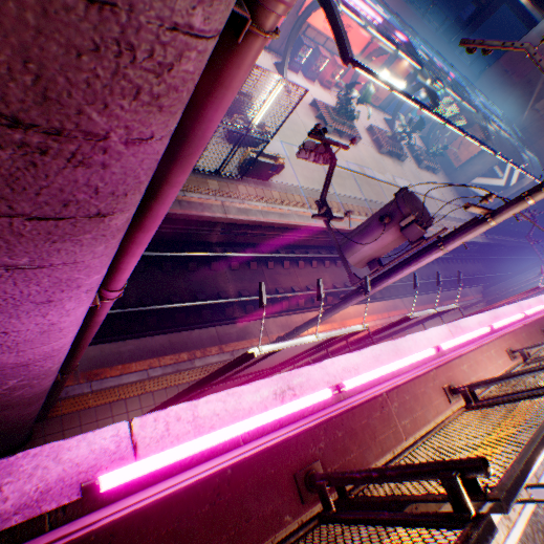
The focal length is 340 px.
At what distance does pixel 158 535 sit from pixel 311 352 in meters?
5.44

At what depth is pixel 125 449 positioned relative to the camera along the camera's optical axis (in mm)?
2539

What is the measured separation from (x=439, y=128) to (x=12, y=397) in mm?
43931

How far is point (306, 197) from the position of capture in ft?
59.3

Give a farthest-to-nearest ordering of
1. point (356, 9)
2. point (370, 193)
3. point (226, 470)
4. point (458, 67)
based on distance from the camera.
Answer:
point (458, 67) → point (370, 193) → point (356, 9) → point (226, 470)

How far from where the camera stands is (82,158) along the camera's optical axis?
43.1 inches

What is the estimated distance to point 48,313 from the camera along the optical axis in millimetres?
1991

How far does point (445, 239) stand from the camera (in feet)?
18.8

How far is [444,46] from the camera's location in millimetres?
29399

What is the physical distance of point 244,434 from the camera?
333 cm

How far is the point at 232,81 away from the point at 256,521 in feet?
8.19

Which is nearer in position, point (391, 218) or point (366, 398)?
point (366, 398)

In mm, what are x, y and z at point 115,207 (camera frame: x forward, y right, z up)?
(1405, -647, 267)

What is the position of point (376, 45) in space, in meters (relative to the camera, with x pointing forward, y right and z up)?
(26.83, 8.26, 17.77)

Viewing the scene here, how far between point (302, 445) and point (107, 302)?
2.12 metres

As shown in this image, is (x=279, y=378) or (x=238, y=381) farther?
(x=238, y=381)

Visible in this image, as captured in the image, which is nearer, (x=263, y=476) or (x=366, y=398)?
(x=263, y=476)

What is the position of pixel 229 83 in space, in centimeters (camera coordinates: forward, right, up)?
(151, -19, 84)

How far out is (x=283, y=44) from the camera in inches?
958

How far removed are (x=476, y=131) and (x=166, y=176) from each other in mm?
40937

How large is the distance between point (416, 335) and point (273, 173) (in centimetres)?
1224

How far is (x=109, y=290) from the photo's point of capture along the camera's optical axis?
2909 millimetres

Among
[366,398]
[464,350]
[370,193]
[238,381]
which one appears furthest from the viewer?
[370,193]
